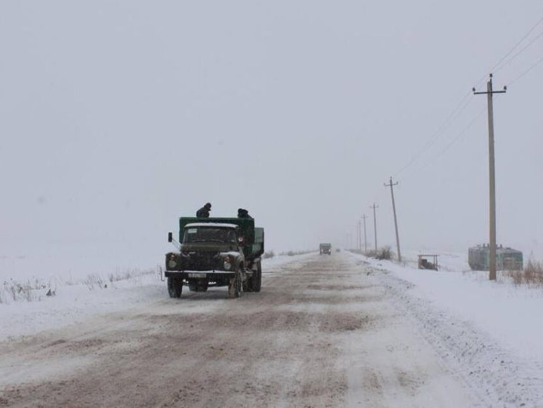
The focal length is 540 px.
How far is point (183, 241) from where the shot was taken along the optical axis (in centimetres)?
1723

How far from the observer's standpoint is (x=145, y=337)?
30.2 feet

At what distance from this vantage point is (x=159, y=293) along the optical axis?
17.5 m

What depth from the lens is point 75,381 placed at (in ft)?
20.2

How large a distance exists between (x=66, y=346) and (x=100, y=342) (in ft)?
1.91

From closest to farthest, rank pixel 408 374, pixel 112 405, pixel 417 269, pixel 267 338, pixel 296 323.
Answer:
pixel 112 405 < pixel 408 374 < pixel 267 338 < pixel 296 323 < pixel 417 269

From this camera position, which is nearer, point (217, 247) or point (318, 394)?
point (318, 394)

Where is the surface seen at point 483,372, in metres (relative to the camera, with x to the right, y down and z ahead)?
(2.45, 1.95, 6.29)

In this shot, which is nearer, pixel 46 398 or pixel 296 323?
pixel 46 398

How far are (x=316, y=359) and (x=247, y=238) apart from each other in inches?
459

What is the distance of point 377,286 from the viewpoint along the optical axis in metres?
20.5

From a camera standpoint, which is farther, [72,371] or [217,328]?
[217,328]

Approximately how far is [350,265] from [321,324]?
3190 cm

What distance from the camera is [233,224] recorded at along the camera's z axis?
18.0 meters

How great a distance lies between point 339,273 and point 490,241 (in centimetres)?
870

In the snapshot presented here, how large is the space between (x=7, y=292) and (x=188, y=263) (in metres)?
6.04

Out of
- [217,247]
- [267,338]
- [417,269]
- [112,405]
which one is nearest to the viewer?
[112,405]

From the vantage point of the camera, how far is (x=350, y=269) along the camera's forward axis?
3551cm

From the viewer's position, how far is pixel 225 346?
27.4ft

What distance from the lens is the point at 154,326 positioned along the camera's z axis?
10.5 metres

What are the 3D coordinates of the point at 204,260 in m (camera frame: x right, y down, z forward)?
(-2.02, 1.69, 16.21)

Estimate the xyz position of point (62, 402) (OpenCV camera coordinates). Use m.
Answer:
(-2.07, 1.96, 5.29)

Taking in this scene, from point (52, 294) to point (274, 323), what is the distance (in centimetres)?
777
